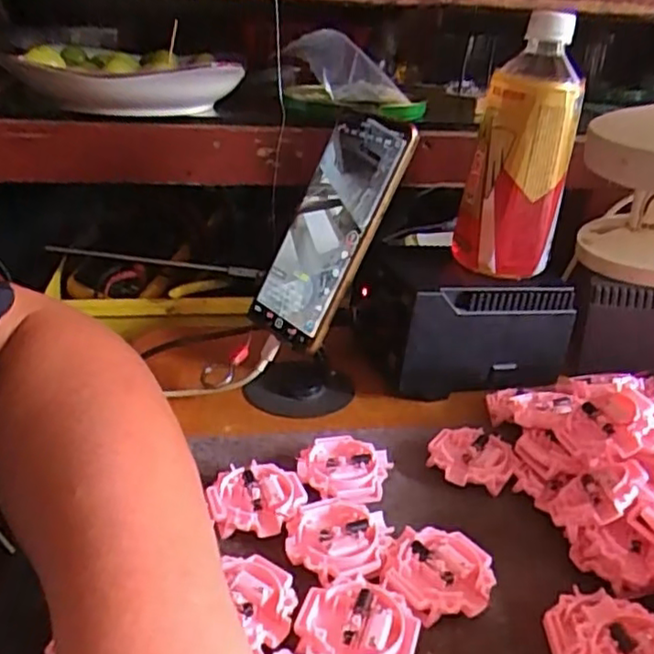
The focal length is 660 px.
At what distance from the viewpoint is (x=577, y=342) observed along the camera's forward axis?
0.516 meters

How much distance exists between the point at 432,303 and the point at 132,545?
0.300m

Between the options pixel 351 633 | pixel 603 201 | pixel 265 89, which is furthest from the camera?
pixel 265 89

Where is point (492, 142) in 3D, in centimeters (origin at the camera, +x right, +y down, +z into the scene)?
(12.1, -13.5, 48.3)

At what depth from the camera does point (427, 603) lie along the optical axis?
0.308 metres

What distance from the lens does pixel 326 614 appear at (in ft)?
1.000

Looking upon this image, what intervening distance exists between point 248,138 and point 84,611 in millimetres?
417

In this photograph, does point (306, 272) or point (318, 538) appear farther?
point (306, 272)

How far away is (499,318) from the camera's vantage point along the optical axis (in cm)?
49.1

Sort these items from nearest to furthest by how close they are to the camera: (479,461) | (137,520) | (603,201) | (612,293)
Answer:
(137,520), (479,461), (612,293), (603,201)

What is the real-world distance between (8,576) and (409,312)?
20.86 inches

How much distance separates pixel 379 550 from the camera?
0.335 meters

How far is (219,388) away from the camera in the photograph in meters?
0.478

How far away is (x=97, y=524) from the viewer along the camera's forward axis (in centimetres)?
22.2

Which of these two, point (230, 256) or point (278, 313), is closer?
point (278, 313)

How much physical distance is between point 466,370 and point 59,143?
362 millimetres

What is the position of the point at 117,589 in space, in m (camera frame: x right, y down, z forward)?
(-0.065, 0.081, 0.204)

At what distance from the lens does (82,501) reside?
9.05 inches

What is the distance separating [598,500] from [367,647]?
0.476ft

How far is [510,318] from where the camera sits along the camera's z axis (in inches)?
19.42

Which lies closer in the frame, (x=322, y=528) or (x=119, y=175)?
(x=322, y=528)

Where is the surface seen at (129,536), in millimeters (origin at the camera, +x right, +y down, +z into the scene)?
(-66, 70, 220)

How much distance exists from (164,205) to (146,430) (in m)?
0.465
